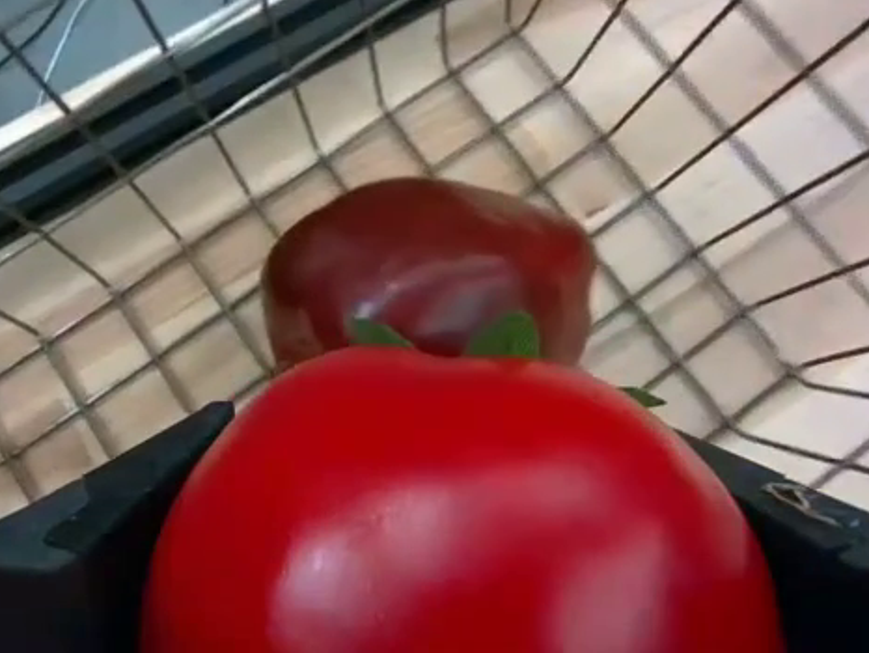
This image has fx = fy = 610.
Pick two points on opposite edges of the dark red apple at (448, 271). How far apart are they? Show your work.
Physical size: about 8.1 cm
Opposite edges: (263, 274), (593, 270)
Apparent size = sqrt((593 - 263)^2 + (274 - 270)^2) = 330 px
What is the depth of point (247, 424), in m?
0.072
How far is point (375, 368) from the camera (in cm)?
7.3
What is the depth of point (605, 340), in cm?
20.3
